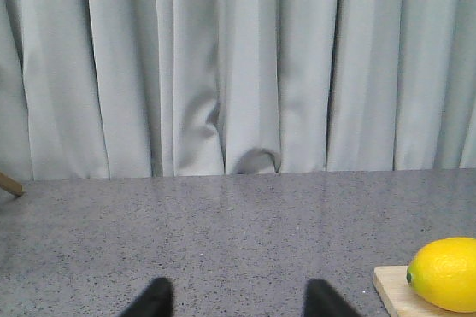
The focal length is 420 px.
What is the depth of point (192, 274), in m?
0.48
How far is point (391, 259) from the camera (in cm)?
50.0
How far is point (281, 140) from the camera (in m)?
0.73
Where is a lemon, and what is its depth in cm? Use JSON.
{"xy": [461, 273], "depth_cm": 36.1}
